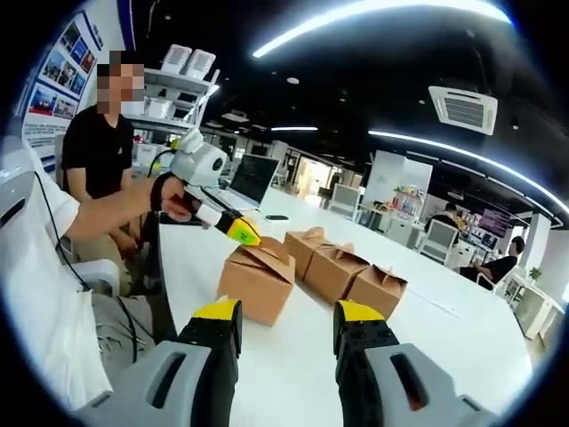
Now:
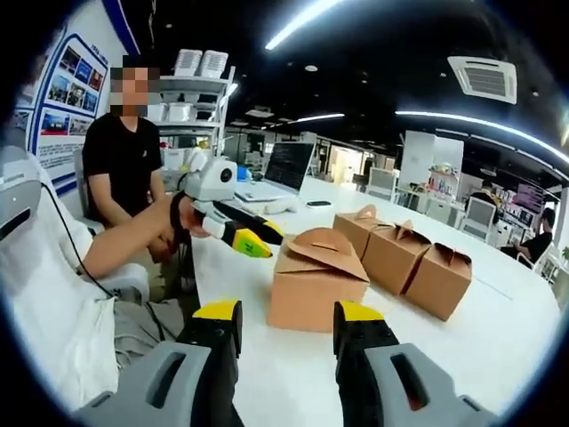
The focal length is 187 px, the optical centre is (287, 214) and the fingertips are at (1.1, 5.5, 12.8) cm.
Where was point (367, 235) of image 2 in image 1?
[311, 252]
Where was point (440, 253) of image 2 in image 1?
[376, 274]
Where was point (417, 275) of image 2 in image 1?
[351, 290]
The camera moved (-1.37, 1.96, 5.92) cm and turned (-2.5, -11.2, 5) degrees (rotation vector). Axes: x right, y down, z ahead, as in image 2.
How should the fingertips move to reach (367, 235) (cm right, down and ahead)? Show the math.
Match in image 1: (311, 252)
Lens distortion: too large to triangulate
Depth ≈ 31.2 cm
Right of the camera ≈ 14.3 cm
Down from the camera ≈ 3.7 cm
From the fingertips = (right, down, depth) - fingertips = (14.3, 3.7, 31.2) - (1.1, 5.5, 12.8) = (13.2, -1.8, 18.4) cm
Between the fingers? no
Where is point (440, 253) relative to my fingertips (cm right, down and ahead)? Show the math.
Match in image 1: (376, 274)
Lens distortion: too large to triangulate
Depth ≈ 23.0 cm
Right of the camera ≈ 25.6 cm
Down from the camera ≈ 6.6 cm
From the fingertips = (right, down, depth) - fingertips = (25.6, 6.6, 23.0) - (1.1, 5.5, 12.8) = (24.5, 1.1, 10.2) cm
Between the fingers? no
